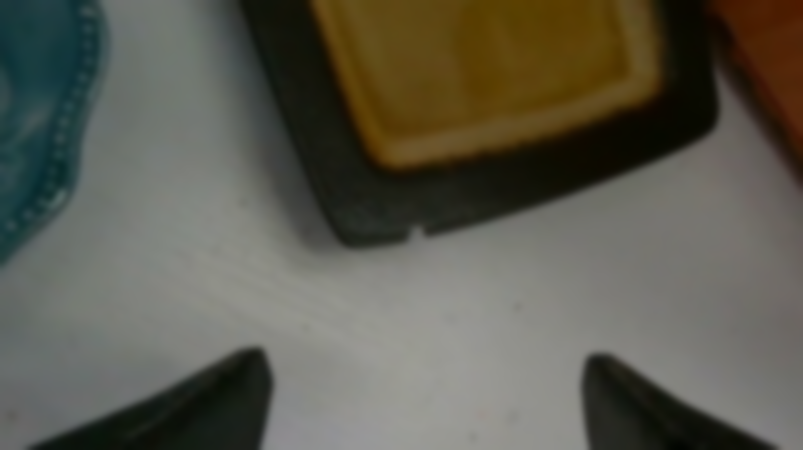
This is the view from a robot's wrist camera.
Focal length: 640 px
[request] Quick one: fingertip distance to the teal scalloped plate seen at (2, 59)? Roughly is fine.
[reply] Around 14 centimeters to the teal scalloped plate seen at (2, 59).
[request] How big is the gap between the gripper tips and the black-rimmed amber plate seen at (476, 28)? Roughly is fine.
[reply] 16 centimeters away.
